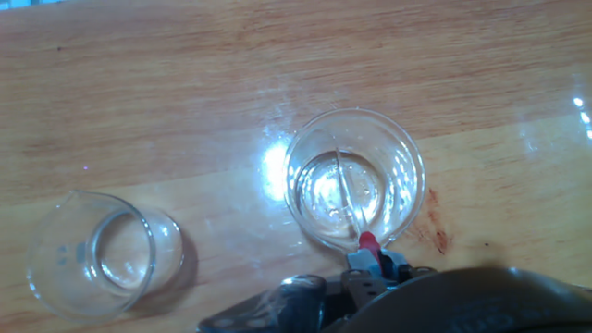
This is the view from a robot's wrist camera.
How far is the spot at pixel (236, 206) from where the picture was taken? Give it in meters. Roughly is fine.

0.33

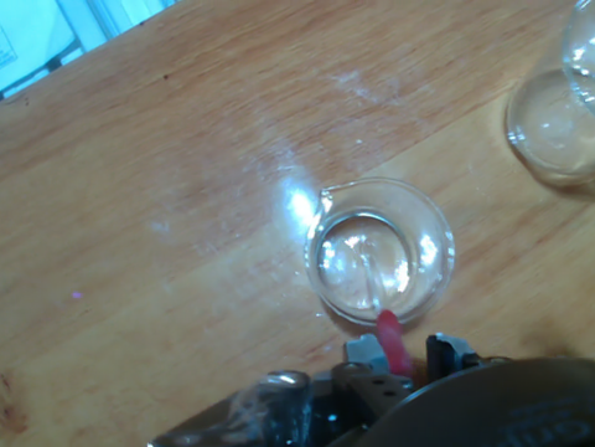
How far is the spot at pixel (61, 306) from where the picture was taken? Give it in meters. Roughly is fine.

0.36

